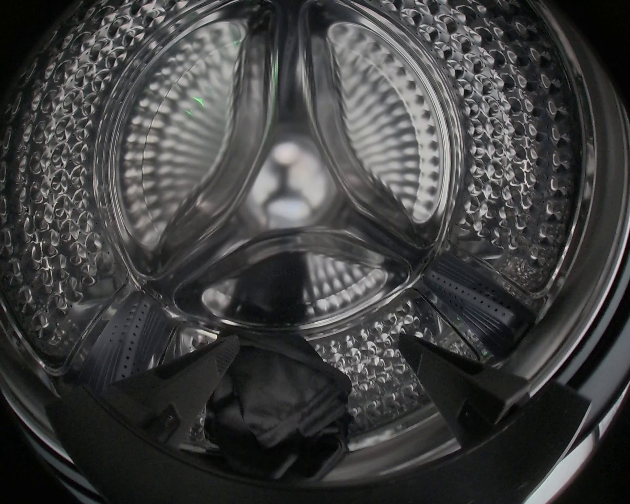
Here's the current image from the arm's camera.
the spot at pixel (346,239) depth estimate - 0.208 meters
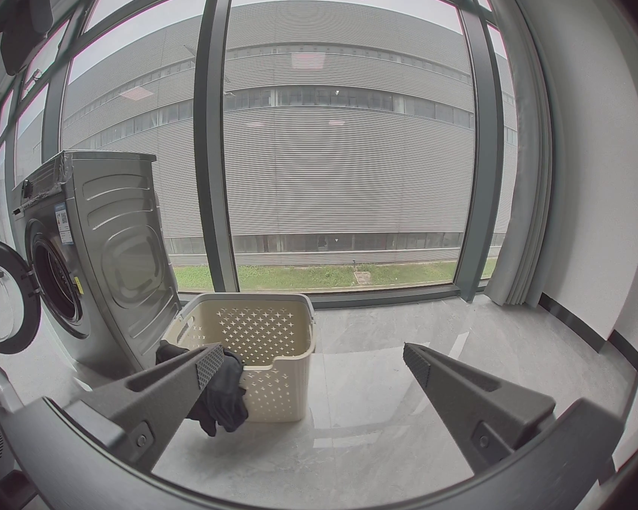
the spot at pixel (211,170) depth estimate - 0.734 meters
